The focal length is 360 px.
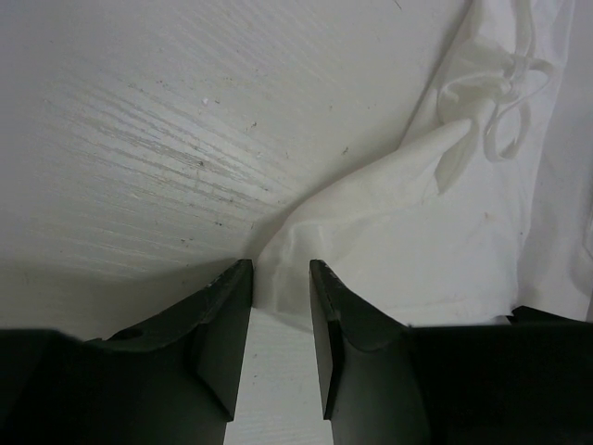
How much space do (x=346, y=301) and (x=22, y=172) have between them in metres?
0.097

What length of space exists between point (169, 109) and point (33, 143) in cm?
4.2

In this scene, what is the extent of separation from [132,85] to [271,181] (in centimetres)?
6.4

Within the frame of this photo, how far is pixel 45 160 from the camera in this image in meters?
0.104

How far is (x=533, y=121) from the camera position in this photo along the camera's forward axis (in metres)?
0.340

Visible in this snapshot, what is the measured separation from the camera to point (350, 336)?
7.0 cm

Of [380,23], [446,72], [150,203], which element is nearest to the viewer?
[150,203]

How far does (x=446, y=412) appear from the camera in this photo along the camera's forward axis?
30 millimetres

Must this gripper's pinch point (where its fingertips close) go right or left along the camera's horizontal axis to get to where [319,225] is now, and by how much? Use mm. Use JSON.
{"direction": "right", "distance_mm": 18}

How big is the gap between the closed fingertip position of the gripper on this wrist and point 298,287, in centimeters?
2.0

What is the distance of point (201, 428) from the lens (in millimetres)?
80

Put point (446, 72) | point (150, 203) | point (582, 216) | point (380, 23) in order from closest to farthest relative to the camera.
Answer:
point (150, 203), point (380, 23), point (446, 72), point (582, 216)

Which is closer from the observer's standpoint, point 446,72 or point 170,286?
point 170,286

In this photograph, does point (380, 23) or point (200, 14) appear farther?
point (380, 23)

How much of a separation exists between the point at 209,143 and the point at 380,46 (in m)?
0.113

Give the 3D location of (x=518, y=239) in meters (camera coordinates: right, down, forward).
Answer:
(0.230, 0.012, 0.360)

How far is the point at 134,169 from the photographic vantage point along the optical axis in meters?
0.120

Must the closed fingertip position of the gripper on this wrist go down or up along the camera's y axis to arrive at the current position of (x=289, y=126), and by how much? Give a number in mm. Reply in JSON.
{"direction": "up", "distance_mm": 61}

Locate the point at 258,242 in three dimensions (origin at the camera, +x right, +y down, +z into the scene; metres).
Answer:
(-0.013, 0.006, 0.157)

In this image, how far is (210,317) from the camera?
0.087 m

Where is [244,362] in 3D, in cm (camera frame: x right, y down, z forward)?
(-2.0, 6.0, 16.1)

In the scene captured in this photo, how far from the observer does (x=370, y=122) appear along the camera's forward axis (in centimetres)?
19.1

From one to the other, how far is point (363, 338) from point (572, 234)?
0.564 m

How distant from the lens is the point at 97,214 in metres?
0.115

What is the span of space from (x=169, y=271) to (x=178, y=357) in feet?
0.246

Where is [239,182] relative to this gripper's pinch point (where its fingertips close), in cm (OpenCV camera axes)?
(-1.5, -3.5, -0.3)

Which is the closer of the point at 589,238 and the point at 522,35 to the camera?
the point at 522,35
